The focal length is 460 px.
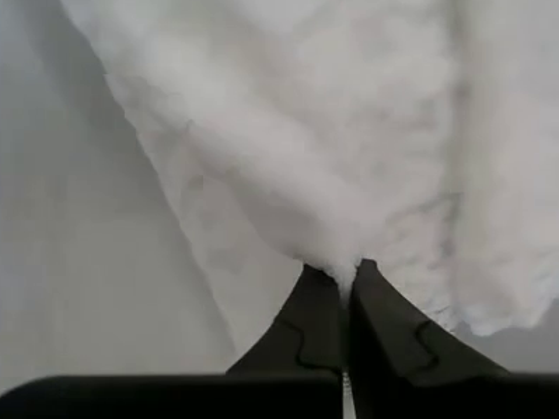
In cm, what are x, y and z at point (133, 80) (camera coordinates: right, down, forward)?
(-4.3, -3.8, 13.5)

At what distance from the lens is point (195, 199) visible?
15.3cm

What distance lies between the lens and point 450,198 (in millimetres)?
194

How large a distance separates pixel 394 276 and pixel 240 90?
0.103 meters

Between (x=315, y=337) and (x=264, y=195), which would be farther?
(x=264, y=195)

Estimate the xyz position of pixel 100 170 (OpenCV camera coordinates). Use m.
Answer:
(-0.055, -0.012, 0.140)

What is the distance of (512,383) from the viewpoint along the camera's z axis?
0.035 m

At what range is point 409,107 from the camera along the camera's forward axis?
0.172 m

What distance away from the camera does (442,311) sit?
21.3cm

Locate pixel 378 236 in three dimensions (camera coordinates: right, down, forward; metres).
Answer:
(0.041, 0.011, 0.185)

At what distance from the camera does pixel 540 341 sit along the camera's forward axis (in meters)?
0.247

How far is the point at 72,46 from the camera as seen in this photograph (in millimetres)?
128

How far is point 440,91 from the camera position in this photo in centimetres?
17.6

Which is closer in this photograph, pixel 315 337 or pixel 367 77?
pixel 315 337

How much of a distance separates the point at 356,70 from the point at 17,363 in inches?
5.82

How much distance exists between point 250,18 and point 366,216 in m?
0.085

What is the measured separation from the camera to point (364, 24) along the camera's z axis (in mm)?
156

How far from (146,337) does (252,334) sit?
0.040 m

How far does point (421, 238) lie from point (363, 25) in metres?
0.092

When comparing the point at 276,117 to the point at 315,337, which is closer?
the point at 315,337

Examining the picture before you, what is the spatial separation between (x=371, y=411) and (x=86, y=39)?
12.0cm
